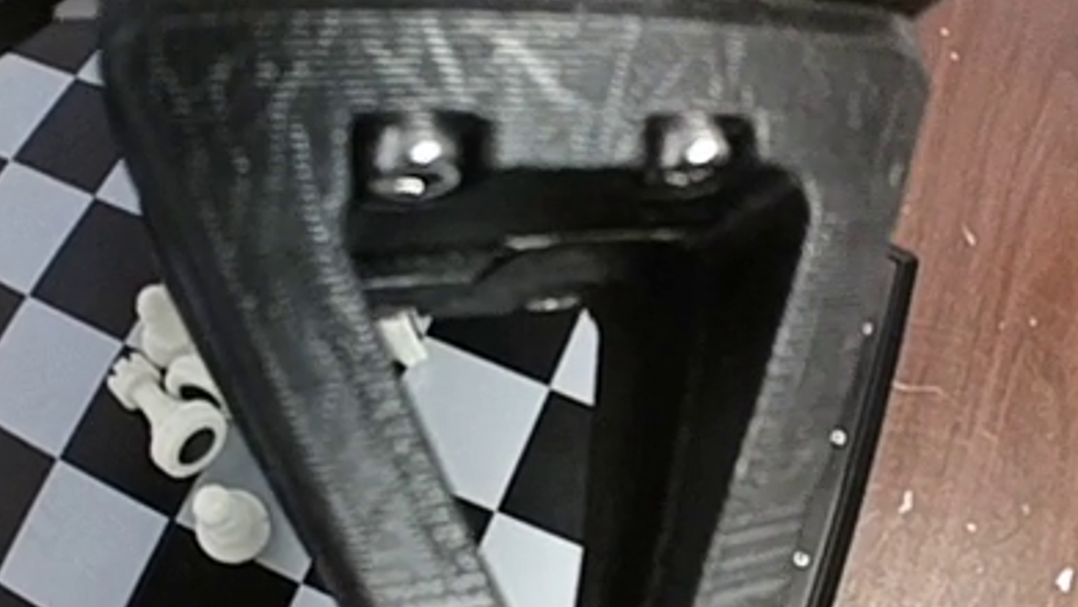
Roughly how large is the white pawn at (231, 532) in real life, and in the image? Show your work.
Real size ≈ 1.6 cm
Opposite edges: (231, 489), (231, 564)
Apparent size = 564 - 489 = 75 px
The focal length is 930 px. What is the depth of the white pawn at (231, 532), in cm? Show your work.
Depth = focal length * real size / apparent size = 930 * 1.6 / 75 = 19.8 cm
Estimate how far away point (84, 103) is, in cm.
22.9
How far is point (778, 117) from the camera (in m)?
0.07
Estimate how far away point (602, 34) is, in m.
0.06
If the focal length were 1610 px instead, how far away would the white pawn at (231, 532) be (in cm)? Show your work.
Depth = focal length * real size / apparent size = 1610 * 1.6 / 75 = 34.3 cm
